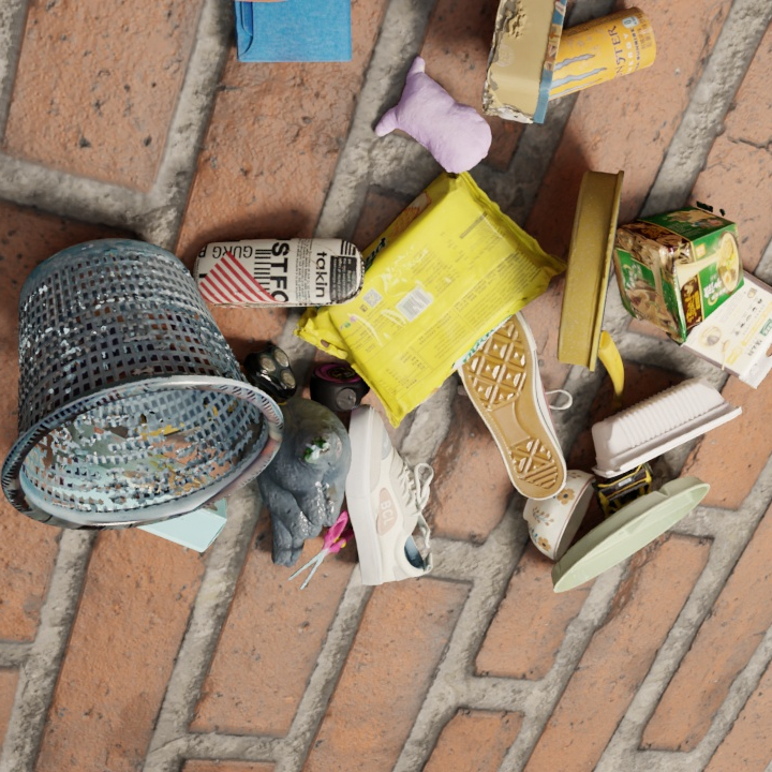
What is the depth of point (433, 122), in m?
0.912
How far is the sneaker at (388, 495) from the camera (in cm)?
110.4
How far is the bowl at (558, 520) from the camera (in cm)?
119.3
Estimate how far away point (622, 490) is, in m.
1.175
